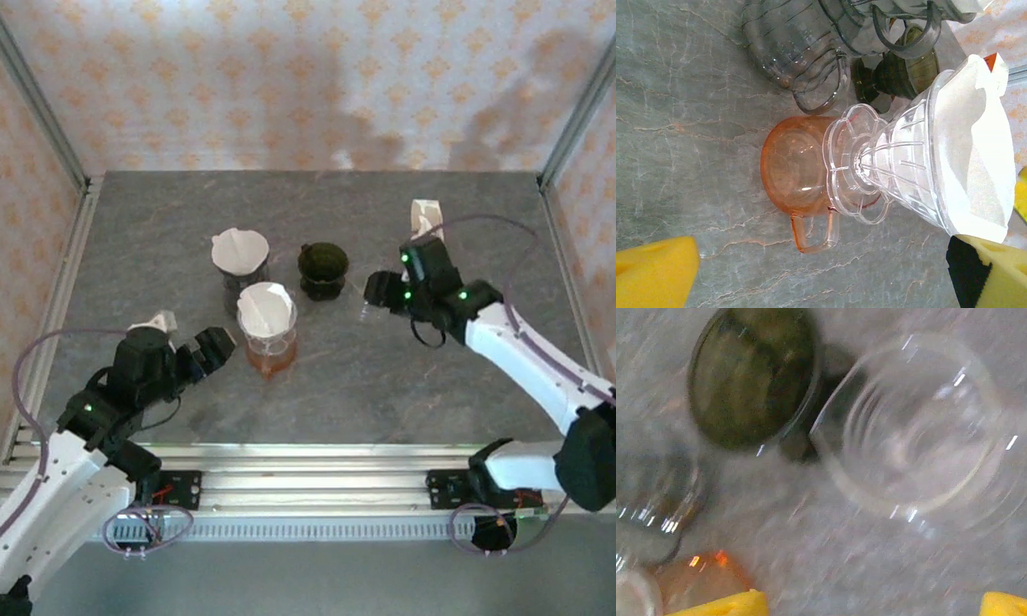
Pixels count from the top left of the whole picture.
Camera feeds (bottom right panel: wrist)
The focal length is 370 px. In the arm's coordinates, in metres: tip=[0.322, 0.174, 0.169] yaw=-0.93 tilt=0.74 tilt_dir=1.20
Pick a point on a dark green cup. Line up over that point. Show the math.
Dark green cup: at (752, 369)
Where the gripper would land: (980, 562)
Offset right in the picture: about -0.144 m
Offset up in the picture: about 0.135 m
Picture right, in the arm's axes = (cos(yaw), sin(yaw)) = (cos(-0.93), sin(-0.93)) = (0.598, -0.802)
Picture up, in the arm's axes = (-sin(yaw), cos(yaw)) = (0.802, 0.598)
Move = offset right * picture right + offset up * picture up = -0.144 * (0.598, -0.802) + 0.135 * (0.802, 0.598) = (0.022, 0.196) m
Goal = tip + move = (0.322, 0.174) + (0.022, 0.196) = (0.344, 0.370) m
Length of the move = sqrt(0.022^2 + 0.196^2) = 0.197 m
Already lined up (within 0.02 m)? 0.197 >= 0.02, so no
